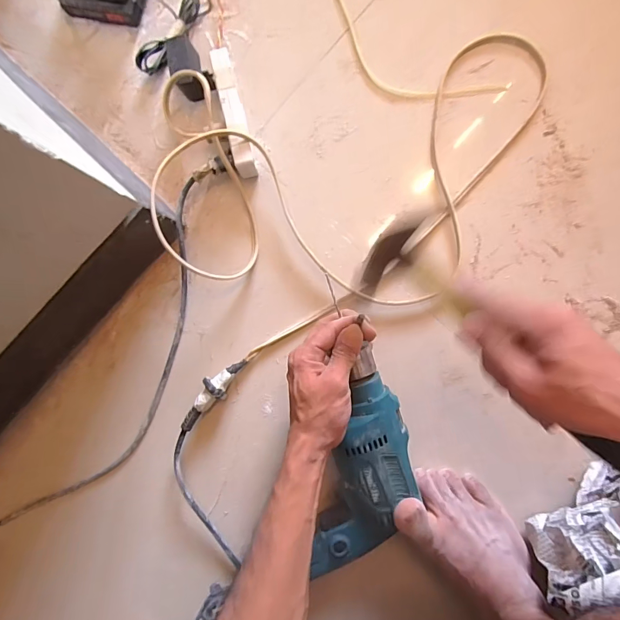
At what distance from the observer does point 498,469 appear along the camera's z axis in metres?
0.473

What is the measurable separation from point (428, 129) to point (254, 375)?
373 millimetres

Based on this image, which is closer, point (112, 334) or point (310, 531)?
point (310, 531)

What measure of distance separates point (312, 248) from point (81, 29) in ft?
1.391

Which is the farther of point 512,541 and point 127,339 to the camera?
point 127,339

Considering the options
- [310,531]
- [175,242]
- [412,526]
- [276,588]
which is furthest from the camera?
[175,242]

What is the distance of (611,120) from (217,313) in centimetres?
53.3

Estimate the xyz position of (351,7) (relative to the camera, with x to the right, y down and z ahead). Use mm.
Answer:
(52, -376, 483)

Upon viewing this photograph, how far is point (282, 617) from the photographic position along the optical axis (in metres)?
0.300

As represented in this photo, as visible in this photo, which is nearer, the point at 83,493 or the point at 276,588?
the point at 276,588

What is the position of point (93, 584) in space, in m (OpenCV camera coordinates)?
(-0.276, 0.350, 0.495)

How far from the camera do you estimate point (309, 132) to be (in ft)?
1.620

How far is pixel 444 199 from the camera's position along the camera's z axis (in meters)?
0.470

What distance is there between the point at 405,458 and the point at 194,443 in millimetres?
252

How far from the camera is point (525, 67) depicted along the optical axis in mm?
462

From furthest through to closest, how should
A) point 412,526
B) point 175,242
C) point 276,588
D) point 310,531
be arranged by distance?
point 175,242 > point 412,526 > point 310,531 > point 276,588

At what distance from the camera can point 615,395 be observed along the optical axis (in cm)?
24.0

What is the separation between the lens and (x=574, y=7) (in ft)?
1.585

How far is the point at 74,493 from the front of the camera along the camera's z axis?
1.655ft

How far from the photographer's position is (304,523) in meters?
0.338

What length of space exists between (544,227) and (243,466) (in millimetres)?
470

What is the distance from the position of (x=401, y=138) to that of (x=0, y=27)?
0.559 m

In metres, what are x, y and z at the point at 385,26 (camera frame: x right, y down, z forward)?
(0.094, -0.354, 0.484)
